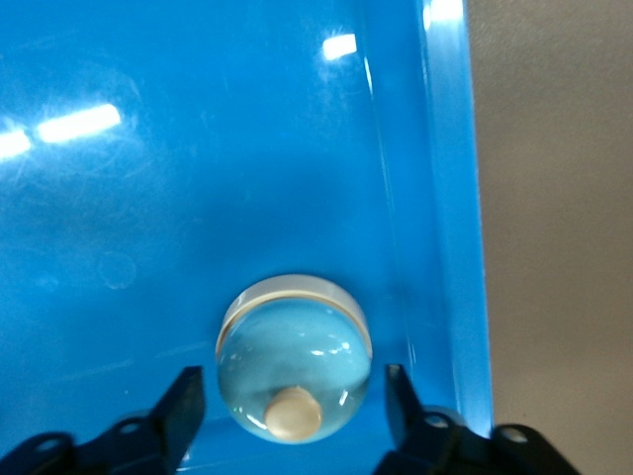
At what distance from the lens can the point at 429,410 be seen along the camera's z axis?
11.9 centimetres

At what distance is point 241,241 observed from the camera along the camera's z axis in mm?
155

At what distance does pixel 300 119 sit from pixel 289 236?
4.5cm

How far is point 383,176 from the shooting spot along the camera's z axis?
0.15 m

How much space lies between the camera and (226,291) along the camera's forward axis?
16.1 cm

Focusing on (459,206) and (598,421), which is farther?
(598,421)

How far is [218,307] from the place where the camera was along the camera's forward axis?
0.16m

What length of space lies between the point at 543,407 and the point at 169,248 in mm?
195

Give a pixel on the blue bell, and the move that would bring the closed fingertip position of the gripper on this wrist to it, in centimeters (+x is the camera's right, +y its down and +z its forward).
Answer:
(294,356), offset (0.2, -1.9, -3.3)

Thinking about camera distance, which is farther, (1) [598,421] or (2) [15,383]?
(1) [598,421]

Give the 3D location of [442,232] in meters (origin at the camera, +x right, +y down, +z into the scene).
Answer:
(0.041, -0.002, 0.127)

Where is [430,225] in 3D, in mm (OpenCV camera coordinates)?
(38, -5, 131)

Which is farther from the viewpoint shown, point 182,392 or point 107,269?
point 107,269

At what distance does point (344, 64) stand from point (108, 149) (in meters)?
0.09

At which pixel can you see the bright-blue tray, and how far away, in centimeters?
[435, 198], 12.4 centimeters

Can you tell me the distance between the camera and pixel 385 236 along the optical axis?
0.15 m

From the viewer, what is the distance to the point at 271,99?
137mm

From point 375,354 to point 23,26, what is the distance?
7.15 inches

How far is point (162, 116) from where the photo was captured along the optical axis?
0.454 ft
